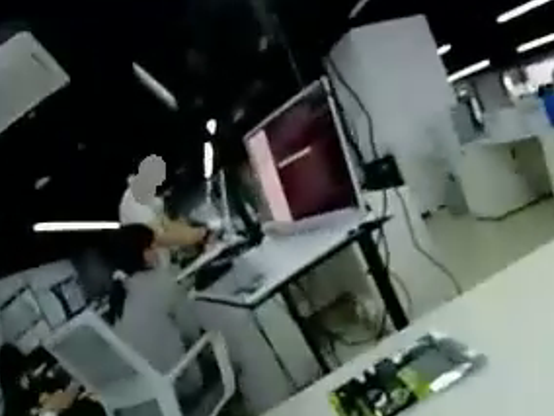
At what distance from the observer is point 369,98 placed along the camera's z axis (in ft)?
13.590

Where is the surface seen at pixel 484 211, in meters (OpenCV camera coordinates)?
(1.787, -0.012, 3.291)

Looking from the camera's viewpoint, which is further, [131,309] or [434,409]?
[131,309]

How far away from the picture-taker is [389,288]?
845 mm

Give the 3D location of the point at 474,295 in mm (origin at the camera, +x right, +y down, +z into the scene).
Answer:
(265, 115, 499)

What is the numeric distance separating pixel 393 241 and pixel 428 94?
272.3 centimetres

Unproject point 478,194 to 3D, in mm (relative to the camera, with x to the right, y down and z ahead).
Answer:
(1727, -167, 3309)

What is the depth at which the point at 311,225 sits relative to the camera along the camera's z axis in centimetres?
80.9

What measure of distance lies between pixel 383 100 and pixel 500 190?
1.566 meters

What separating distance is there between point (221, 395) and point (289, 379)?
1.436 ft

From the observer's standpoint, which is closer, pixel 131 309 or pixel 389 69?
pixel 131 309

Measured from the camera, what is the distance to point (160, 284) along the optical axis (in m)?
1.559

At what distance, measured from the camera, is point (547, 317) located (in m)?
0.361

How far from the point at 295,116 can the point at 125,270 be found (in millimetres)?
1072

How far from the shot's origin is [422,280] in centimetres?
200.1

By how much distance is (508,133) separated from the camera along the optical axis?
9.339ft

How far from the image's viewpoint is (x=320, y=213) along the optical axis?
769mm

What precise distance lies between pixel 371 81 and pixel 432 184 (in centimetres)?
128.6

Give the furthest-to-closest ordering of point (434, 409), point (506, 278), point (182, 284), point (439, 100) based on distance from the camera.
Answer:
point (439, 100), point (182, 284), point (506, 278), point (434, 409)

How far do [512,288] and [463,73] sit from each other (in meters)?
5.180

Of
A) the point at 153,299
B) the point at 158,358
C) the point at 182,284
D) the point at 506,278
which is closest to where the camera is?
the point at 506,278

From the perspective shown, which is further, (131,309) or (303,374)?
(303,374)

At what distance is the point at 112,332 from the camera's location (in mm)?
1188
